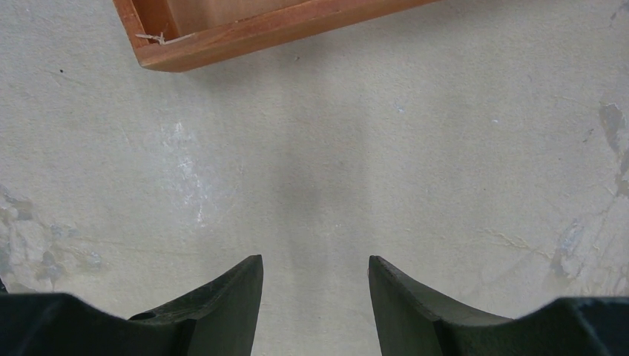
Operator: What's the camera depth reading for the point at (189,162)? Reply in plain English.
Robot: Close to 0.176 meters.
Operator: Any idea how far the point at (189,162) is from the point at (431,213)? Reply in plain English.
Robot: Close to 0.146 meters.
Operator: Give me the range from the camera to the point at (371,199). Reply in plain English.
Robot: 0.193 meters from the camera.
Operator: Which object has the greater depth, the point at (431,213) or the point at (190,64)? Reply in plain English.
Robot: The point at (431,213) is further away.
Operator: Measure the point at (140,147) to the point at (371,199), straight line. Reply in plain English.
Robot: My estimate is 0.133 meters.
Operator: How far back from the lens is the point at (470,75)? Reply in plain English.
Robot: Close to 0.177 meters.
